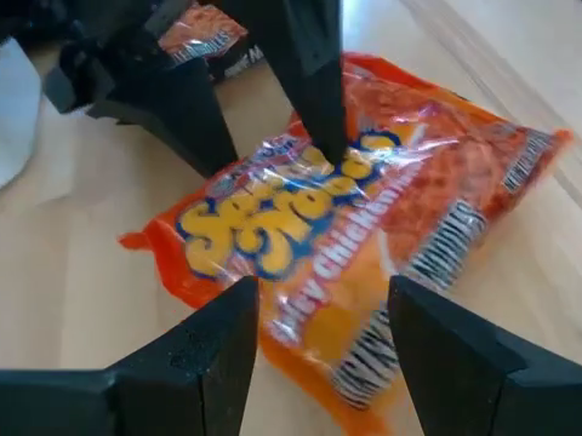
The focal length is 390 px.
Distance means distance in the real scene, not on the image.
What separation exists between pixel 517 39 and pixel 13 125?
30.8cm

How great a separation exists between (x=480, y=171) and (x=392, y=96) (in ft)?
0.16

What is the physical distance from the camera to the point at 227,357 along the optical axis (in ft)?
0.23

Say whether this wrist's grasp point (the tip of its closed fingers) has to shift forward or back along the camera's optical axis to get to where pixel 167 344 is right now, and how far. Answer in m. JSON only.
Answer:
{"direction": "back", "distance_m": 0.043}

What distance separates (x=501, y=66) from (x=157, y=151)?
20.5cm

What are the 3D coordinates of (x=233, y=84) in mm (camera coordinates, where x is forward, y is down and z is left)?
(255, -87, 38)

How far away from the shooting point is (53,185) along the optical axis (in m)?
0.23

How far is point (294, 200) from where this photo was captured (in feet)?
0.47

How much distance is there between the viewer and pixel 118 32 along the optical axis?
156 millimetres

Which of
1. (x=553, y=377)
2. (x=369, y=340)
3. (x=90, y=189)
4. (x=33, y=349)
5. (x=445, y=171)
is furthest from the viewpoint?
(x=90, y=189)

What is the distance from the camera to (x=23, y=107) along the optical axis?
25.6 centimetres

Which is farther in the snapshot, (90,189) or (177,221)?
(90,189)

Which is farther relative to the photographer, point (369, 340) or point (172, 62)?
point (172, 62)

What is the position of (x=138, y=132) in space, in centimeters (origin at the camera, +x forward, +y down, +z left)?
(24.5, -5.4, 9.5)

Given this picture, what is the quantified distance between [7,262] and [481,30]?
1.005ft

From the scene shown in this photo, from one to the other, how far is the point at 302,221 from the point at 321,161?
0.03m

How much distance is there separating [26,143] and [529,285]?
0.939 ft

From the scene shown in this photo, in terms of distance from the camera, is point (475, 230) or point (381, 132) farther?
point (381, 132)

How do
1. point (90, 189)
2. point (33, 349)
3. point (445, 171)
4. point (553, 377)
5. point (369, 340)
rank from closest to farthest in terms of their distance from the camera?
1. point (553, 377)
2. point (369, 340)
3. point (445, 171)
4. point (33, 349)
5. point (90, 189)

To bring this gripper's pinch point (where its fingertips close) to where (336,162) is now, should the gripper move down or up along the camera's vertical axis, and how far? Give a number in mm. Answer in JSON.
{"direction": "up", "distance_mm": 41}

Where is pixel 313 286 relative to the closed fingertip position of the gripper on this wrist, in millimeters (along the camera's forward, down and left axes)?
(16, 2, 2)

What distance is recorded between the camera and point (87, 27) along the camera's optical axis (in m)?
0.15

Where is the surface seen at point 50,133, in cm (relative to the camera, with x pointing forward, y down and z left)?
(26.1, -5.7, 16.2)

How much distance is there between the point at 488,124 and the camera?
153 millimetres

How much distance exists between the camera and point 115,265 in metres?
0.19

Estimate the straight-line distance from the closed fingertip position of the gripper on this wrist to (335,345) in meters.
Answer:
0.02

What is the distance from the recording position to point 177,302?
0.575 ft
